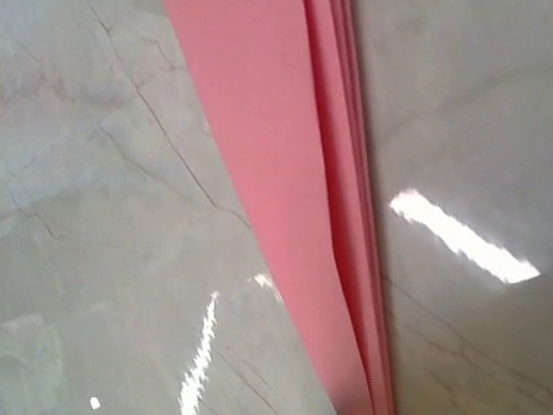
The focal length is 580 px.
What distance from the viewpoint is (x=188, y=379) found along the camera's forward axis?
0.428 feet

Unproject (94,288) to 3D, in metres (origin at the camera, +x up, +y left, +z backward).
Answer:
(-0.022, 0.049, -0.160)

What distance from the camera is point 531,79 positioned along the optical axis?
2.27 inches

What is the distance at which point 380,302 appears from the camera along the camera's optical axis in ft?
0.26

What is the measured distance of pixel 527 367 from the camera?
0.211ft

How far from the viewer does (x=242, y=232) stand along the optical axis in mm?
102

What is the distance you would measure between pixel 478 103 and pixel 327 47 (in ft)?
0.07

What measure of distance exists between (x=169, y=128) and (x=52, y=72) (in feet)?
0.18

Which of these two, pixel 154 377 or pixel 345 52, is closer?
pixel 345 52

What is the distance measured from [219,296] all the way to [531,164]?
6.9 cm

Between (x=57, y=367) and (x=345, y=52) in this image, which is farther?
(x=57, y=367)

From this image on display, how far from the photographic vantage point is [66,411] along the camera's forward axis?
0.21m

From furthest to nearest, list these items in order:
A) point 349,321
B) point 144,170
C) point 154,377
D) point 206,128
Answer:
point 154,377 > point 144,170 > point 206,128 > point 349,321

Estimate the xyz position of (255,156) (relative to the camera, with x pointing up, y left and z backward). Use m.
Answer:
(0.008, 0.003, -0.091)

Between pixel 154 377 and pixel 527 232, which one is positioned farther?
pixel 154 377

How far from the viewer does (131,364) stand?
0.504 feet

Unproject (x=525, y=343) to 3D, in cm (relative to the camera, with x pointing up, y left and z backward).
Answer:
(-1.6, -2.9, -6.4)

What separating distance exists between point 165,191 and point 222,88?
3.3cm

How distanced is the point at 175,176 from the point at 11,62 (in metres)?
0.08

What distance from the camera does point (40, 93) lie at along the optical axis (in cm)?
15.8

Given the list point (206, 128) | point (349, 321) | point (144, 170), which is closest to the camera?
point (349, 321)

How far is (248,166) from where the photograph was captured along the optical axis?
0.09 meters
